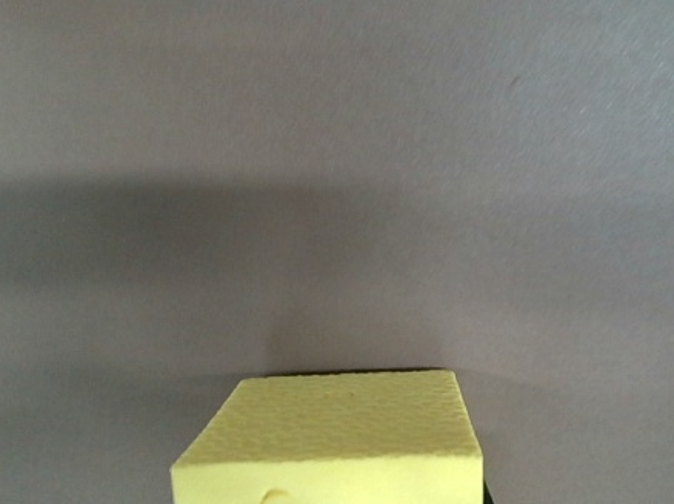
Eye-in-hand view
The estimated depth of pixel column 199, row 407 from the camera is 182mm.
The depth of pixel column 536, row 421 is 171mm.
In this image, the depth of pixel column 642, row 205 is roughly 158mm.
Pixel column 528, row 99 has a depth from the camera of 158mm.
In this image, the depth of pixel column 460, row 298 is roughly 167mm.
